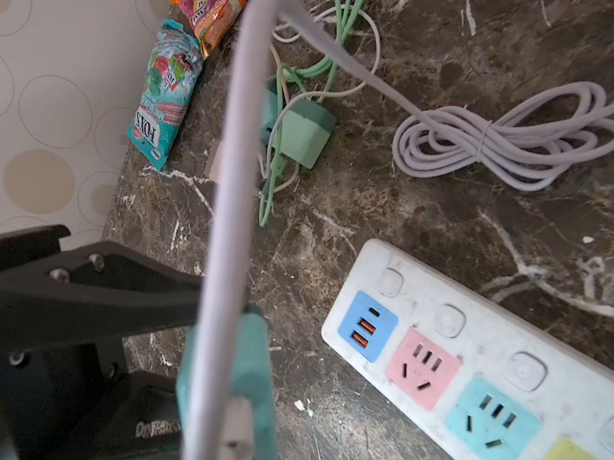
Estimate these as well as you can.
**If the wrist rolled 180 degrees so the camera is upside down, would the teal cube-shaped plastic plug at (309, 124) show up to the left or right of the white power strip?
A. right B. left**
A. right

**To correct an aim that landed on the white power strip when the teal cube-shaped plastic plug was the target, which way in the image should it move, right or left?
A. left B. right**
A. left

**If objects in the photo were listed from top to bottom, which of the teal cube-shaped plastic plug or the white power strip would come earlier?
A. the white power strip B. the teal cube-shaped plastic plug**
B. the teal cube-shaped plastic plug

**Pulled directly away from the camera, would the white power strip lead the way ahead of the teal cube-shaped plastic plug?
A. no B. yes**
A. no

